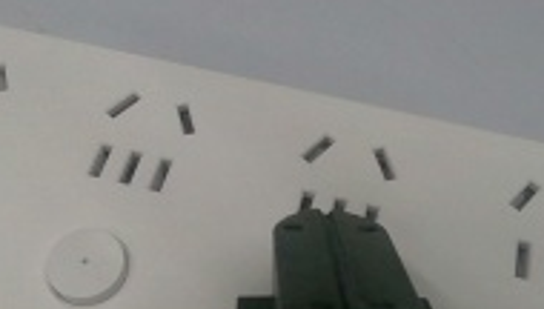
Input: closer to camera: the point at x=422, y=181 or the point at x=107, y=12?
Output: the point at x=422, y=181
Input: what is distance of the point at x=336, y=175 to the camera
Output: 4.9 inches
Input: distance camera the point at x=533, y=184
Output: 4.9 inches
